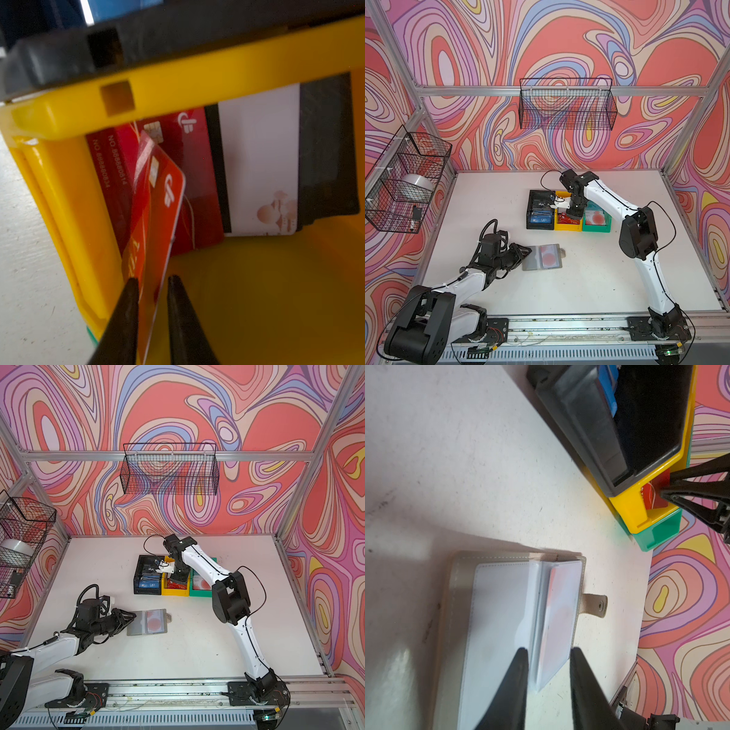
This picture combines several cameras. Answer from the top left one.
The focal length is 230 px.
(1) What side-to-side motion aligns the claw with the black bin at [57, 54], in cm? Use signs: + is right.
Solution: -1.9
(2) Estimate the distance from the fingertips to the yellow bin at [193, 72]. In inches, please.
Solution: 3.2
